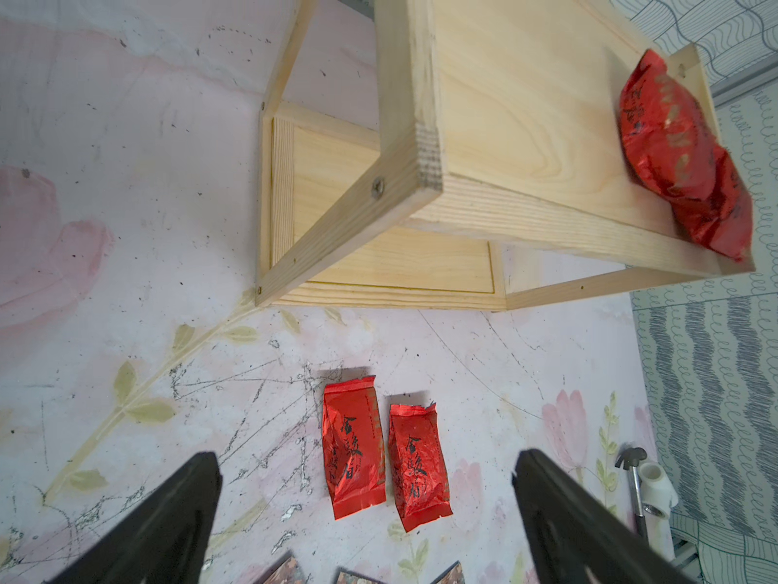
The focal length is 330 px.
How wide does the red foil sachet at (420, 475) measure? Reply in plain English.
A grasp on the red foil sachet at (420, 475) requires a jaw opening of about 2.0 inches.
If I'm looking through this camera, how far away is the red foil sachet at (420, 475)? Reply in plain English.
The distance from the camera to the red foil sachet at (420, 475) is 11.8 inches.
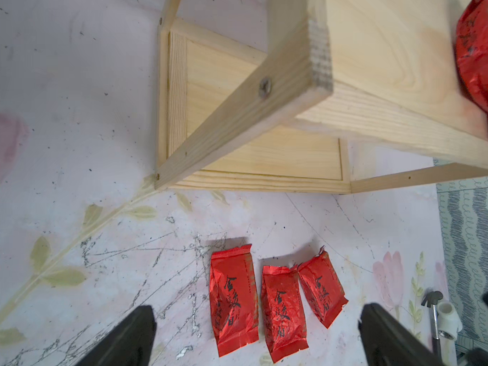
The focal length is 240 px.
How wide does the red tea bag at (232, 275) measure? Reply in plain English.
A grasp on the red tea bag at (232, 275) requires a jaw opening of about 2.1 inches.
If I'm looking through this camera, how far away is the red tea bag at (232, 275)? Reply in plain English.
The distance from the camera to the red tea bag at (232, 275) is 10.6 inches.
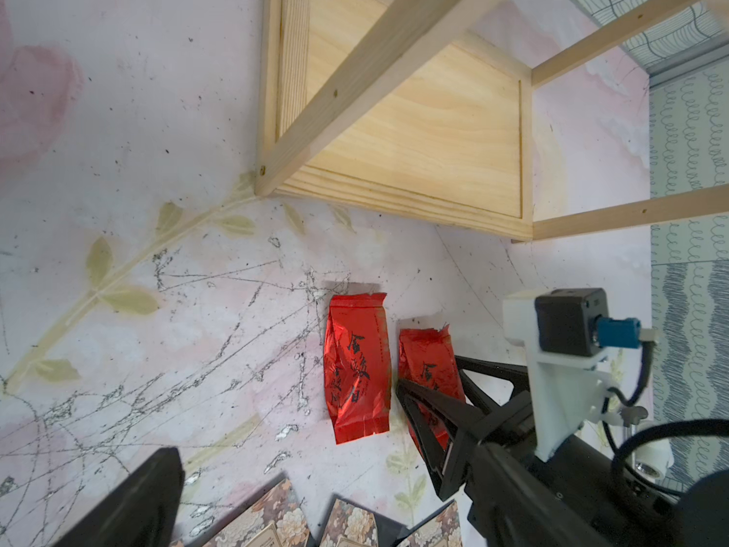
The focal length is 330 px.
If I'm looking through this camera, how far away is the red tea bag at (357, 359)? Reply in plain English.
The distance from the camera to the red tea bag at (357, 359) is 9.5 inches.
